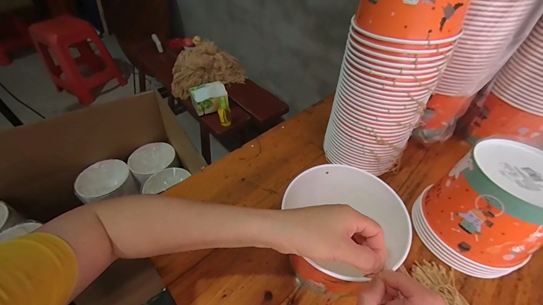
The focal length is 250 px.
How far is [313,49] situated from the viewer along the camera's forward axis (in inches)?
40.92

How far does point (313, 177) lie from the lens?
1.285 feet

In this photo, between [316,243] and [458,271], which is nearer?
[316,243]

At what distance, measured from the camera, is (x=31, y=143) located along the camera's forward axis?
0.696 meters

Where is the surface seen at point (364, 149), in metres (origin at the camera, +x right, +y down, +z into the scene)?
(0.184, -0.005, 0.489)

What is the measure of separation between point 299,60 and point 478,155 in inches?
35.05

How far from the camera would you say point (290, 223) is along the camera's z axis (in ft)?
0.805

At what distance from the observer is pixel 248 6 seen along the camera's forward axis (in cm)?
118.1

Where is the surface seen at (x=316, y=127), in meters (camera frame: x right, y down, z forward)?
(0.118, -0.067, 0.650)

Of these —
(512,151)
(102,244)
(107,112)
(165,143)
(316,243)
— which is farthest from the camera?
(165,143)

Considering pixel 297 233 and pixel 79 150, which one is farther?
pixel 79 150

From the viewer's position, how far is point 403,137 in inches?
18.67

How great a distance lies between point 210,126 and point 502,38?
34.06 inches

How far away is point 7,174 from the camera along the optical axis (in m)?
0.732

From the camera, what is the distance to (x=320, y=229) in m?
0.240

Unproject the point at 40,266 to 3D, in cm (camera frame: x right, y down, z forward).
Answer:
(-19.3, 9.6, 20.7)

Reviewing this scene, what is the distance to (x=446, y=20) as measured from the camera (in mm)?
324

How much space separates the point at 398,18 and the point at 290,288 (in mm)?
419

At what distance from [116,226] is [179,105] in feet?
5.311

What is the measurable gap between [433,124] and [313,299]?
0.487m

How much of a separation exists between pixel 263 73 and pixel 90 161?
0.902m

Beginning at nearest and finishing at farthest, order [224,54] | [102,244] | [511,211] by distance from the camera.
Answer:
[102,244]
[511,211]
[224,54]

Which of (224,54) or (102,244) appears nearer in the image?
(102,244)
